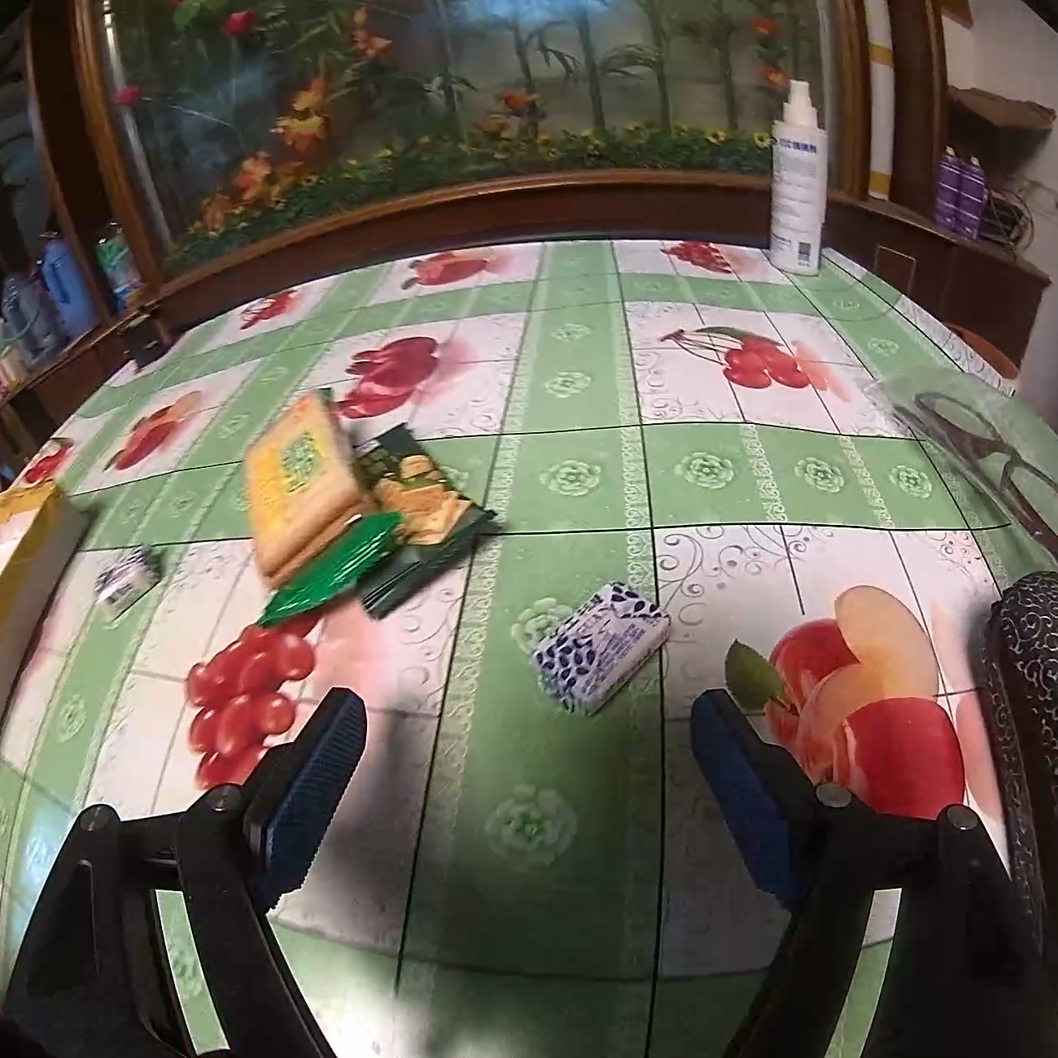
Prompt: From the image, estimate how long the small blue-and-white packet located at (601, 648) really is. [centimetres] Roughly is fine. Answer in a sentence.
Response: I'd guess 4 cm.

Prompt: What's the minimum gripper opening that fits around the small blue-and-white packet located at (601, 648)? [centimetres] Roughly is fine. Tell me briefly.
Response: Probably around 2 cm.

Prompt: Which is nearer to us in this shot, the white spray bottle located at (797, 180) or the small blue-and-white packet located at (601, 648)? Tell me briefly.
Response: The small blue-and-white packet, by the look of it.

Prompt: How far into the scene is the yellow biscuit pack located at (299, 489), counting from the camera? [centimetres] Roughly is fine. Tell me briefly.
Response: 16 cm from the camera.

